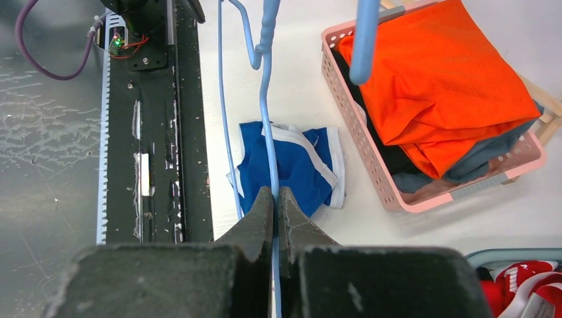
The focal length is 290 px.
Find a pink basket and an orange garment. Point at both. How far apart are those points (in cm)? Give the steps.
Pink basket: at (523, 159), depth ≈ 38.9 cm
Orange garment: at (443, 91), depth ≈ 37.7 cm
Offset in the image plane ≈ 14.8 cm
Depth offset = 38.9 - 37.7 = 1.2 cm
Straight-line distance = sqrt(offset in the image plane^2 + depth offset^2) = sqrt(14.8^2 + 1.2^2) = 14.8 cm
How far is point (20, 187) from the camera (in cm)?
44.9
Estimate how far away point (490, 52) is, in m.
0.379
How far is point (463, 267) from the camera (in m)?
0.033
